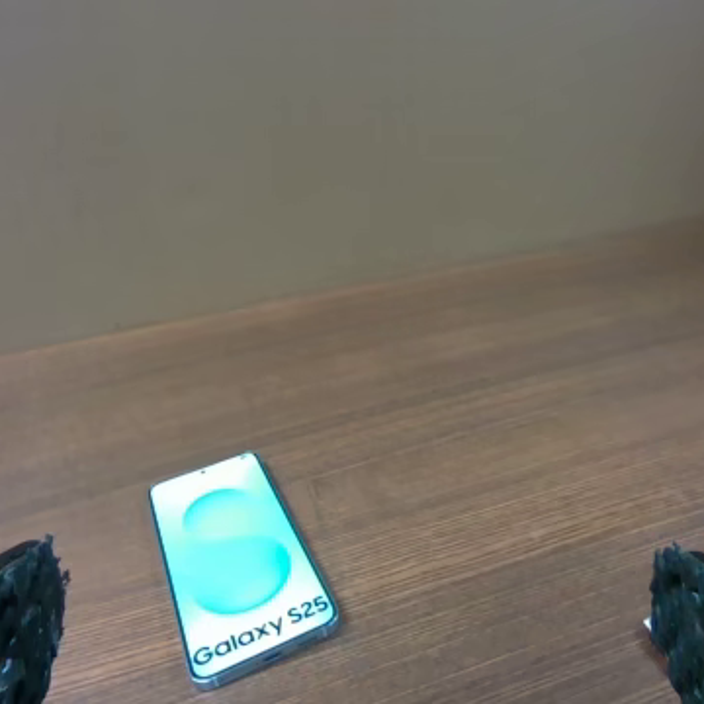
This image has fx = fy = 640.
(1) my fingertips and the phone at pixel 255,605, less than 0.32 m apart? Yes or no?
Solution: Yes.
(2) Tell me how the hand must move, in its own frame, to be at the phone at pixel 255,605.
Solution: 0.054 m to the left, 0.166 m down, 0.145 m forward.
